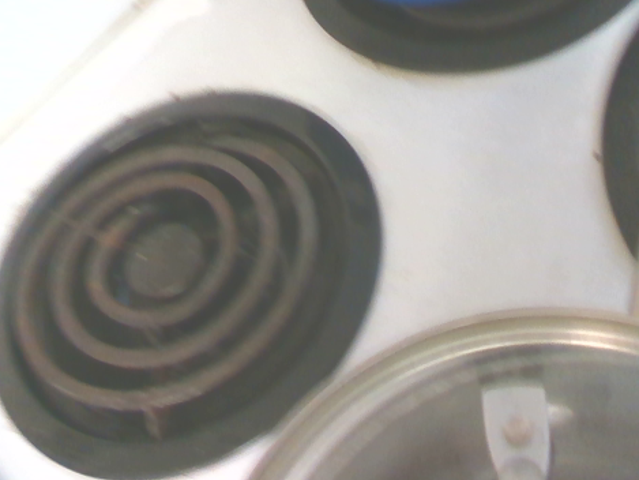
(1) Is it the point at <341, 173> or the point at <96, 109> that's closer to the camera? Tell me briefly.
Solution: The point at <341, 173>.
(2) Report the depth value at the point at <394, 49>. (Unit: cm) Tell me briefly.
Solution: It's about 38.3cm away.
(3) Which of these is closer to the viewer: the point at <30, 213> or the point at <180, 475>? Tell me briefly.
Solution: Should be the point at <180, 475>.
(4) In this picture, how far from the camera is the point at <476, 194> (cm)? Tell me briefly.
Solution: Somewhere near 34.2cm.
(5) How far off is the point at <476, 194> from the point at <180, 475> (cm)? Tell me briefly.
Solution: Close to 16.2cm.
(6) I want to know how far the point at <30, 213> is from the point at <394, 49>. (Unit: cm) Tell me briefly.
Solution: About 18.7cm.
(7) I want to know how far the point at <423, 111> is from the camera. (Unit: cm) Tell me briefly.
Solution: 36.7cm.
